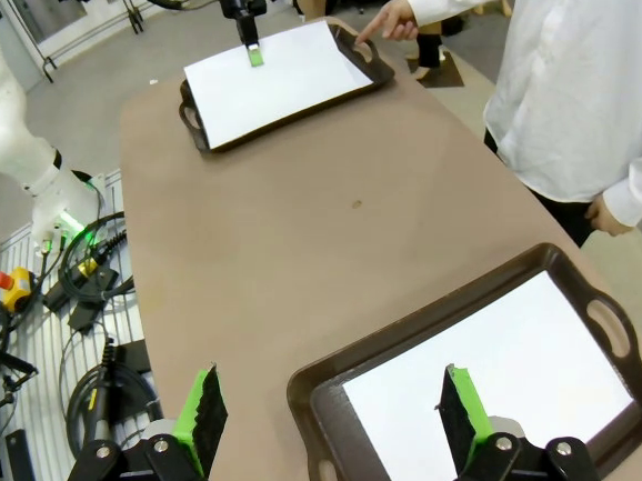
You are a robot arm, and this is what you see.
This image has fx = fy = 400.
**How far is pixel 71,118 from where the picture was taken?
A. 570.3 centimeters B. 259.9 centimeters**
B

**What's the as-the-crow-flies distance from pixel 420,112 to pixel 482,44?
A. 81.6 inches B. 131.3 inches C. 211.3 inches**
A

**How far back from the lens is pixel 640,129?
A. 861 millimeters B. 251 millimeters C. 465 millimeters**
C

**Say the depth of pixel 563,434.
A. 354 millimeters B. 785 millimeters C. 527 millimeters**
A

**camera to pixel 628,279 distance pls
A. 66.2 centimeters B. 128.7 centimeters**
B

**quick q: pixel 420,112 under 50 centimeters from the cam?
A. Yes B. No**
B

